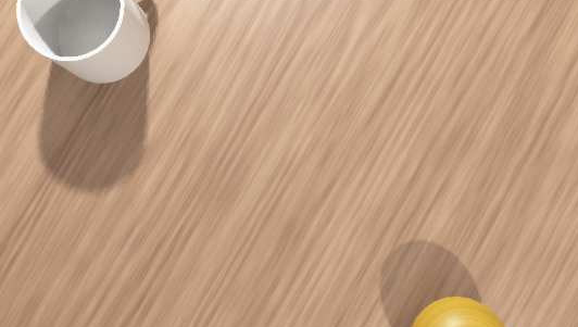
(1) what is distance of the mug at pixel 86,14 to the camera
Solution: The mug at pixel 86,14 sits about 586 millimetres away.
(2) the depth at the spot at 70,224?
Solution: Roughly 572 millimetres from the viewpoint.
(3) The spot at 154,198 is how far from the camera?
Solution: Estimated at 571 millimetres.
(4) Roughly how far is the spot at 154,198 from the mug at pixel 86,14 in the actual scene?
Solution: Just about 182 millimetres.
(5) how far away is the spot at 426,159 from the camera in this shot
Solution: The spot at 426,159 sits about 565 millimetres away.
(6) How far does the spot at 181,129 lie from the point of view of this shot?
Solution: About 576 millimetres.
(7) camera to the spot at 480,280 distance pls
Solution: It's roughly 553 millimetres from the lens.
